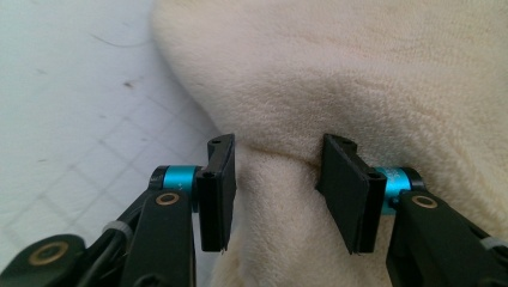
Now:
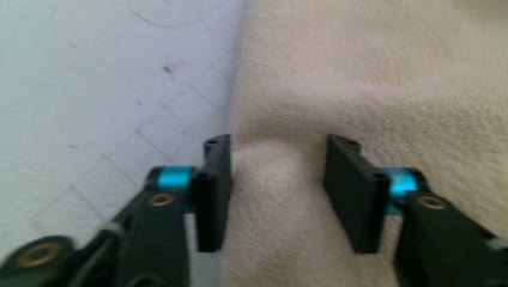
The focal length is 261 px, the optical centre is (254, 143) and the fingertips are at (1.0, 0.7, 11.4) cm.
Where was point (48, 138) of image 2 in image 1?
[18, 154]
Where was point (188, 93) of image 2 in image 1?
[147, 104]
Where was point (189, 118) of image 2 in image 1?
[149, 126]
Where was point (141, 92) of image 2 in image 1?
[104, 107]
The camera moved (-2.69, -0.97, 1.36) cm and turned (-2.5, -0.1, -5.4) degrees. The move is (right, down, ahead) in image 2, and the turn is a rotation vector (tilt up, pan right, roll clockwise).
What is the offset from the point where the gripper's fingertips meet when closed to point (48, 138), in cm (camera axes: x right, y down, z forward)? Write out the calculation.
In image 1: (18, 154)
Lens distortion: small
With the camera's turn undone = (18, 154) rotated by (2.5, 0.1, 5.4) degrees = (19, 120)
Disparity in x = 19 − 48 = -29 px
Pixels from centre = 19 − 254 = -235 px
Depth = (focal length × move right − pixels from centre × move ahead) / disparity = (261 × (-2.69) − (-235) × 1.36) / (-29) = (-702.09 − (-319.6)) / (-29) = -382.49 / (-29) = 13.2 cm
Right of the camera = (x − centre x) × depth / focal length = (48 − 254) × 13.2 / 261 = -10.4 cm
Down from the camera = (y − centre y) × depth / focal length = (138 − 143) × 13.2 / 261 = -0.3 cm
Offset = (right, down, depth) − fingertips = (-10.4, -0.3, 13.2) − (1.0, 0.7, 11.4) = (-11.4, -1.0, 1.8) cm
If I closed now, would that point be between the fingertips? no
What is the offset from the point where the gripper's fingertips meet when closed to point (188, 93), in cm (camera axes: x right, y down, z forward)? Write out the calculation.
In image 1: (147, 104)
Lens distortion: small
With the camera's turn undone = (147, 104) rotated by (2.5, 0.1, 5.4) degrees = (151, 82)
Disparity in x = 151 − 188 = -37 px
Pixels from centre = 151 − 254 = -103 px
Depth = (focal length × move right − pixels from centre × move ahead) / disparity = (261 × (-2.69) − (-103) × 1.36) / (-37) = (-702.09 − (-140.08)) / (-37) = -562.01 / (-37) = 15.2 cm
Right of the camera = (x − centre x) × depth / focal length = (188 − 254) × 15.2 / 261 = -3.8 cm
Down from the camera = (y − centre y) × depth / focal length = (93 − 143) × 15.2 / 261 = -2.9 cm
Offset = (right, down, depth) − fingertips = (-3.8, -2.9, 15.2) − (1.0, 0.7, 11.4) = (-4.8, -3.6, 3.8) cm
If I closed now, would that point be between the fingertips? no
